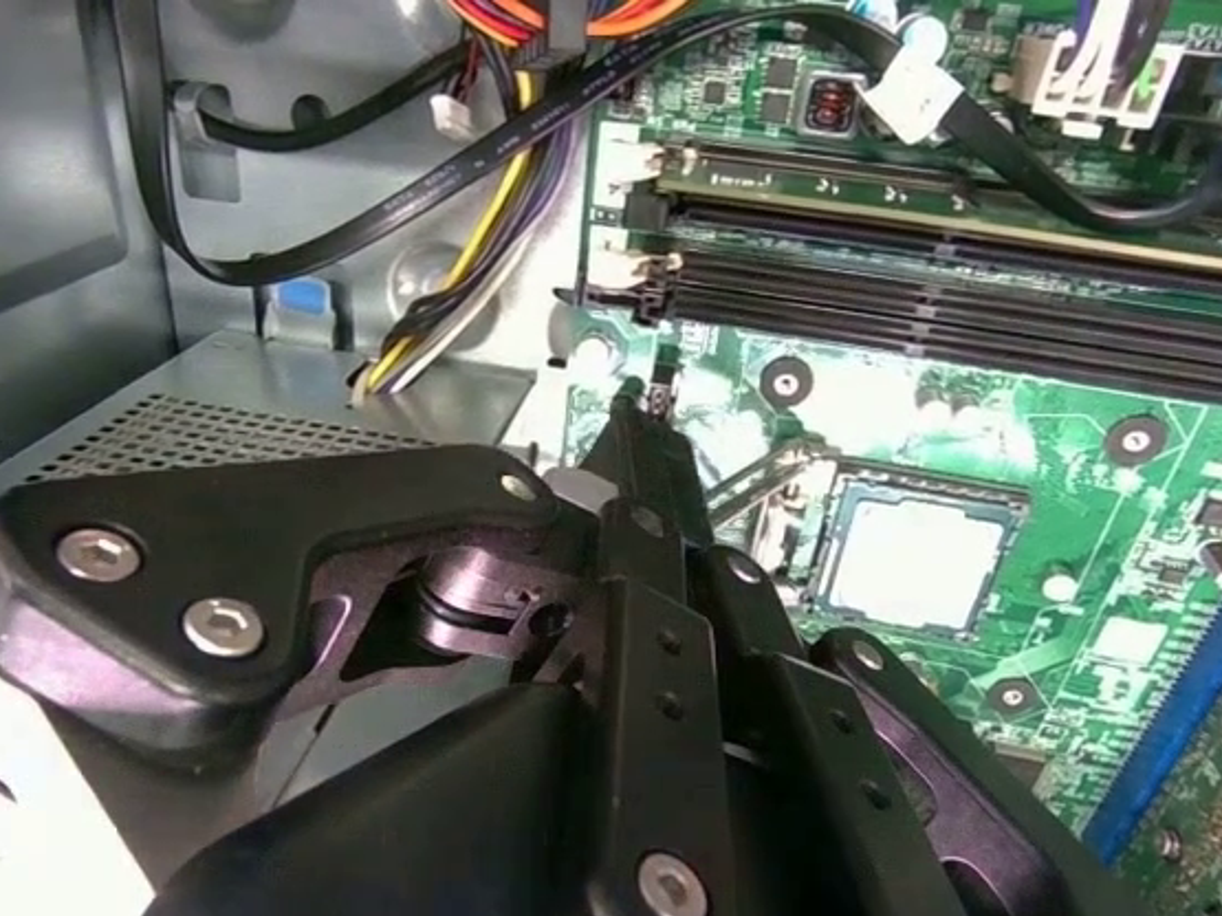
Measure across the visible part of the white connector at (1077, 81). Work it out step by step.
Physical size ~ 2.5 cm
Endpoints: (1013, 70), (1166, 98)
Size in the image = sqrt((1166 - 1013)**2 + (98 - 70)**2) = 156 px
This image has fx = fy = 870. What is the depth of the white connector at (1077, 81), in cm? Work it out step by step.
Depth = focal length * physical size / size in the image = 870 * 2.5 / 156 = 13.9 cm
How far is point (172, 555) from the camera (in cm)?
7.4
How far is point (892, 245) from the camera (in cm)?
17.2
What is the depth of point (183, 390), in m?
0.20
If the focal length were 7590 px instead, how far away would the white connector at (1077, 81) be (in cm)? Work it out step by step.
Depth = focal length * physical size / size in the image = 7590 * 2.5 / 156 = 121.6 cm
